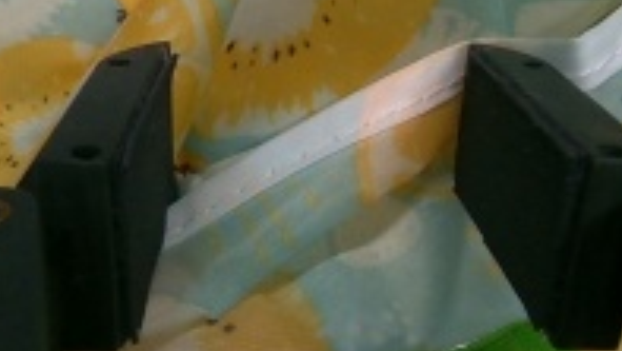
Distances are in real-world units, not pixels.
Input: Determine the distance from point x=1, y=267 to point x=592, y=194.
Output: 0.062m
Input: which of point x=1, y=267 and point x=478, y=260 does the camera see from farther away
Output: point x=478, y=260
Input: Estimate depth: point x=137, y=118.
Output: 0.085m
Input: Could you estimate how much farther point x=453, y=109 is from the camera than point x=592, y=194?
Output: 0.028m
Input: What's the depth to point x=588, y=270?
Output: 0.083m
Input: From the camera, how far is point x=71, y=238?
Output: 0.077m
